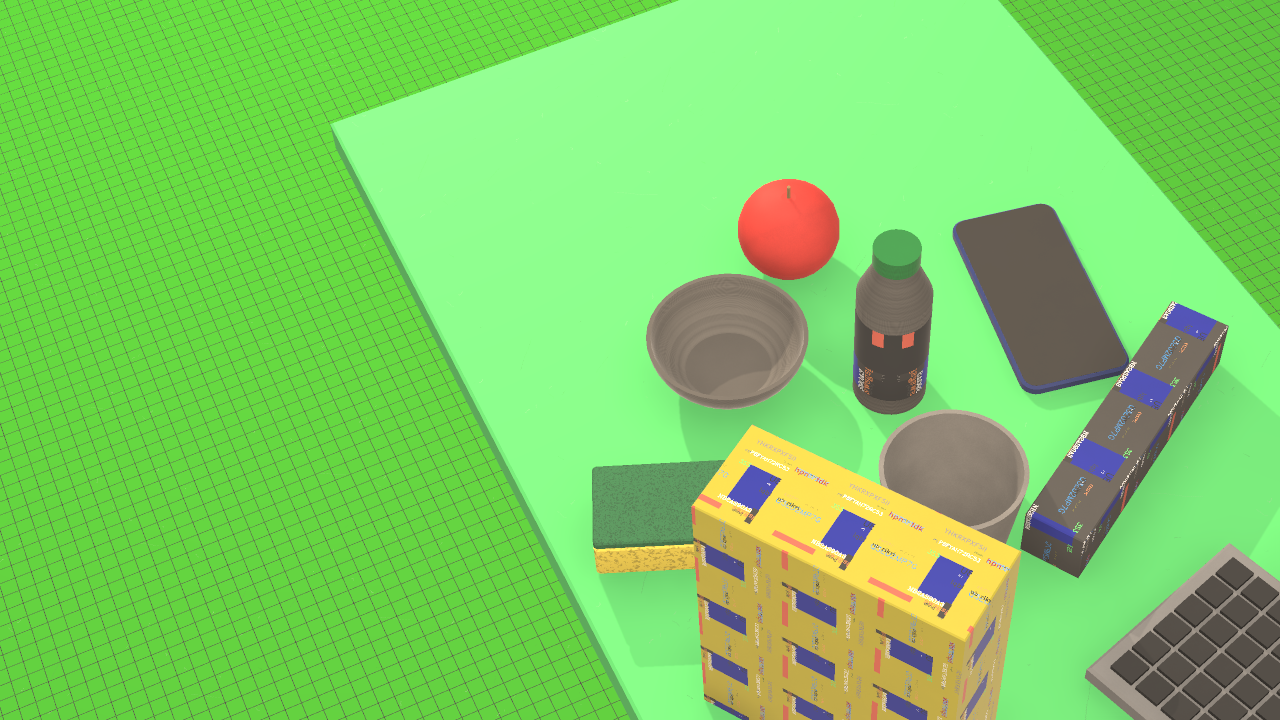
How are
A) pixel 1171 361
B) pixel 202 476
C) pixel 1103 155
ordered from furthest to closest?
pixel 202 476 > pixel 1103 155 > pixel 1171 361

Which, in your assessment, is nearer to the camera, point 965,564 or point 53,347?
point 965,564

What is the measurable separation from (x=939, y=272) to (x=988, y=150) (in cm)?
12.3

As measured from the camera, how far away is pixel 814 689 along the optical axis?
3.830ft

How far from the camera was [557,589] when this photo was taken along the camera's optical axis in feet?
7.312

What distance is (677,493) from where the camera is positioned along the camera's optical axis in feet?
4.300

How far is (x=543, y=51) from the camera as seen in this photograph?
1614 millimetres

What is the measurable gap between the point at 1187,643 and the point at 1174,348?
206 mm

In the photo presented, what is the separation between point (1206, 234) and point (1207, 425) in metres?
1.175

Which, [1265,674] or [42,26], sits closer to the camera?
[1265,674]

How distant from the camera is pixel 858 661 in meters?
1.116

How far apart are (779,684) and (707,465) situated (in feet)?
0.597

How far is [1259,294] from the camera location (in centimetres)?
242.2

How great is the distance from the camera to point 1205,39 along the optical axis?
2.684 meters

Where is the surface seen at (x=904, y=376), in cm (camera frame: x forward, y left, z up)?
(135.1, -16.9, -1.1)

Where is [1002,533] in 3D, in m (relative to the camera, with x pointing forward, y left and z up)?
(1.225, -0.211, -0.101)

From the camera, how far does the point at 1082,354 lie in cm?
139.3
